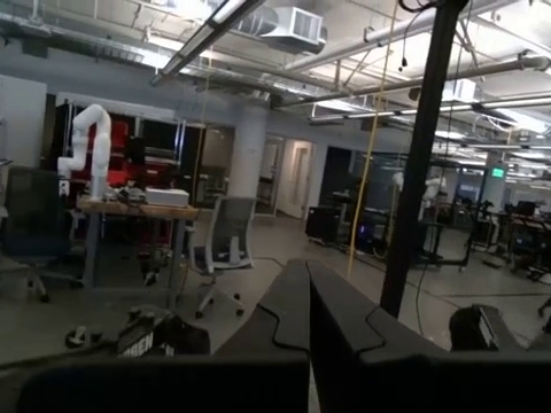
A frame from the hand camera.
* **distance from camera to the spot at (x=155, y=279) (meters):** 3.20
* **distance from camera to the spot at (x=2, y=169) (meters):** 3.18
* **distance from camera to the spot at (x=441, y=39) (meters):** 0.77
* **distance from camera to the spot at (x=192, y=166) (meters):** 4.59
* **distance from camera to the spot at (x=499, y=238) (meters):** 5.77
